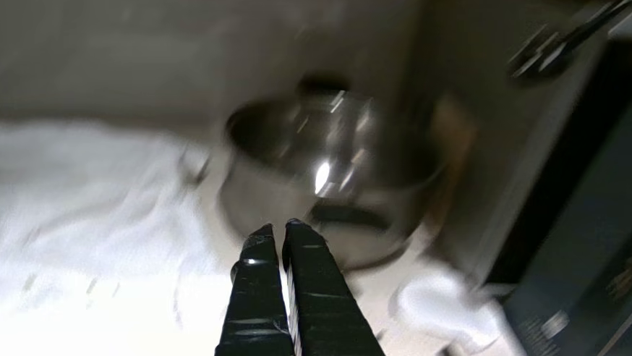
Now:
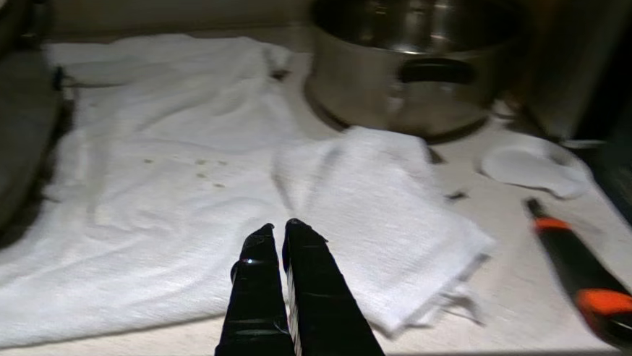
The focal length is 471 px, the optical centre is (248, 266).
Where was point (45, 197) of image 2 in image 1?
out of view
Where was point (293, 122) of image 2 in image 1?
[204, 239]
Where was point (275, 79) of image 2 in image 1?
[189, 185]
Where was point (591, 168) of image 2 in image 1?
[506, 314]
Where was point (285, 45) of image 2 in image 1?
[205, 141]
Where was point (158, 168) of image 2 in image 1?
[39, 294]
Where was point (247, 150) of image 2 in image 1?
[148, 275]
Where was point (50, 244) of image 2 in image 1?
out of view
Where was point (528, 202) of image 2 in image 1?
[444, 354]
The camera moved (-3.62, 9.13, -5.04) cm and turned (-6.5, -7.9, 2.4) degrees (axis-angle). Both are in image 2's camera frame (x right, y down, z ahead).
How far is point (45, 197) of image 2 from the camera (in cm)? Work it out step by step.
In image 1: out of view, so can't triangulate
Estimated depth ~ 50.8 cm
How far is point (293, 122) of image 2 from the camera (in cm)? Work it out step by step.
In image 1: (204, 239)
Lens distortion: small
Corrected for the turn = (204, 239) rotated by (6.5, 7.9, -2.4) degrees = (267, 185)
Disparity in y = 185 - 122 = 63 px
Pixels from centre = 185 - 266 = -81 px
Depth = (focal length * move down - pixels from centre * move ahead) / disparity = (471 * 9.13 - (-81) * (-5.04)) / 63 = (4300.23 - 408.24) / 63 = 3891.99 / 63 = 61.8 cm
